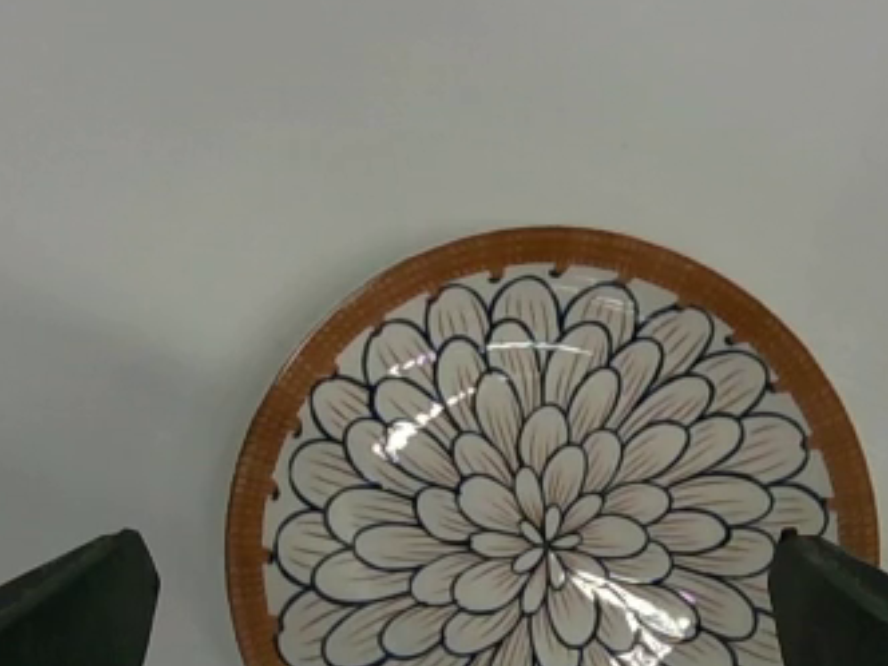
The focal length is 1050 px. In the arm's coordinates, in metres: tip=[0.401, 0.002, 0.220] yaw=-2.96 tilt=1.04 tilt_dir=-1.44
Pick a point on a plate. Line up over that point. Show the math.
Plate: at (530, 466)
Spot straight below the gripper: (428, 588)
Gap right in the image ~ 0.034 m
Gap up in the image ~ 0.040 m
Image right, in the arm's axes = (cos(yaw), sin(yaw)) = (cos(-2.96), sin(-2.96)) = (-0.984, -0.181)
Image up, in the arm's axes = (-sin(yaw), cos(yaw)) = (0.181, -0.984)
Move = gap right * image right + gap up * image up = 0.034 * (-0.984, -0.181) + 0.040 * (0.181, -0.984) = (-0.026, -0.046) m
Target = tip + move = (0.401, 0.002) + (-0.026, -0.046) = (0.375, -0.044) m
Distance to move = sqrt((-0.026)**2 + (-0.046)**2) = 0.053 m
Already lined up (within 0.02 m)? 0.053 >= 0.02, so no
